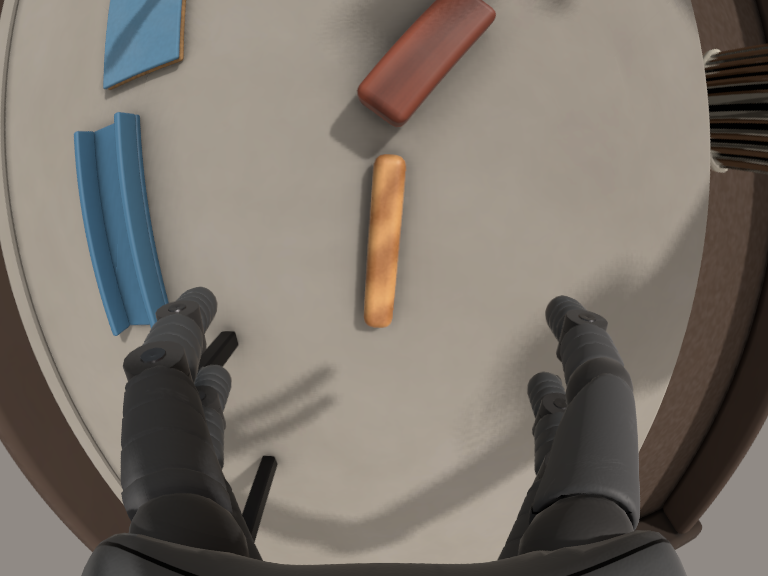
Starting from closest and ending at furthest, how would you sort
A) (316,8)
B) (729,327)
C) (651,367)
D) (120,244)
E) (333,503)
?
(316,8), (120,244), (651,367), (333,503), (729,327)

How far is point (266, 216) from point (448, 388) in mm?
248

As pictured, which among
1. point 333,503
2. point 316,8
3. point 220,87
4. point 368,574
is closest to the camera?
point 368,574

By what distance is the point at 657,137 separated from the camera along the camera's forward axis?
0.252 m

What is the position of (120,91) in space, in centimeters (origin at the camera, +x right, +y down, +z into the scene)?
(-26.9, -20.0, 23.3)

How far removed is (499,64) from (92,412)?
2.278ft

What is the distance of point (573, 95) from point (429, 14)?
151 mm

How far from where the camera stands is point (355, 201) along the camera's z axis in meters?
0.280

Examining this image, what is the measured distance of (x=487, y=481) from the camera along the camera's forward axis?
402mm

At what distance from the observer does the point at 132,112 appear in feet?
0.794

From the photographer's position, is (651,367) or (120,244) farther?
(651,367)

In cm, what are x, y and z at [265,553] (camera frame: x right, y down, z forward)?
(-22.7, 50.9, 48.7)

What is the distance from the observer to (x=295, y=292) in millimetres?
307

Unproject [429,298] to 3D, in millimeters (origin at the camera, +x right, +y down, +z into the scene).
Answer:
(42, 10, 310)

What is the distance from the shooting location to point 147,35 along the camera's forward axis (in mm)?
205

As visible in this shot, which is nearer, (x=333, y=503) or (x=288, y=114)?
(x=288, y=114)

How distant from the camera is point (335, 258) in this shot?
29.7cm

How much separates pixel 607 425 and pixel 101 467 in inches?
29.79

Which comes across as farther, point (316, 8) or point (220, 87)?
point (220, 87)

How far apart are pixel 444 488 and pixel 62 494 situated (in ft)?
6.929

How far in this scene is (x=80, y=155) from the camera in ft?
0.730

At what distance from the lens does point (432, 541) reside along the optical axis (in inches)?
18.07

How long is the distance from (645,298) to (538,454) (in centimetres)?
33.1
